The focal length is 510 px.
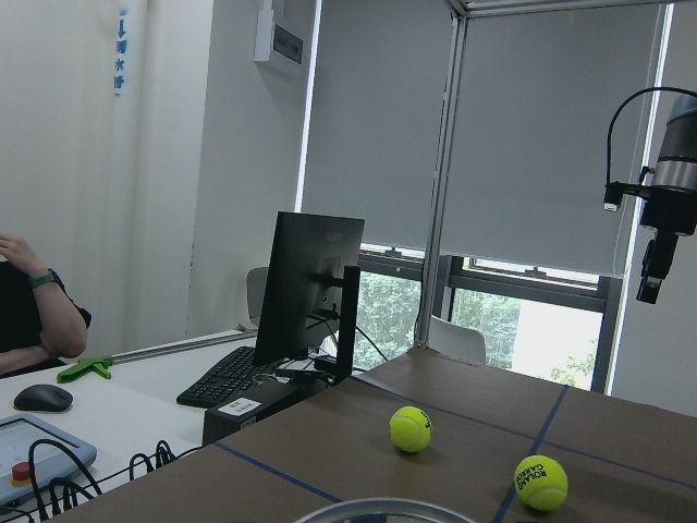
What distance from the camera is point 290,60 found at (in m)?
2.681

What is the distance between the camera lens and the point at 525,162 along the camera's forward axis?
2463mm

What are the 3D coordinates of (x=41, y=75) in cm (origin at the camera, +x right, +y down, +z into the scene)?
(-133.9, -82.2, 219.7)

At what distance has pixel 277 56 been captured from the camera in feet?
8.492

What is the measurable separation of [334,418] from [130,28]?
2222mm

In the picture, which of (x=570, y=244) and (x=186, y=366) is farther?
(x=570, y=244)

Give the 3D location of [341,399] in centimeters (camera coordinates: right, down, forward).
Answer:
(-1.4, 26.4, 98.4)

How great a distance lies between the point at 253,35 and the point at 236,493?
2.336 meters

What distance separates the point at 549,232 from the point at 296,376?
1680 millimetres

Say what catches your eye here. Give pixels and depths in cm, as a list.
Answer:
- monitor (310, 278): 116.7 cm

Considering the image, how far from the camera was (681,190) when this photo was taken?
69.7 centimetres

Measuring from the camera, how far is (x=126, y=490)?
0.609 m

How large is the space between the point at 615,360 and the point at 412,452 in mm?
1793

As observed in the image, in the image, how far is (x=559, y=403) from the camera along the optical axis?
3.612 feet

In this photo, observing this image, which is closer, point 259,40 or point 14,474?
point 14,474

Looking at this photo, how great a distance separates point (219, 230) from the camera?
8.021ft

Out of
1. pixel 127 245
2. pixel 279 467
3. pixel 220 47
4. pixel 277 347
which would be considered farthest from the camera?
pixel 127 245

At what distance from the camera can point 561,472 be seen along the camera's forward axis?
0.667 m
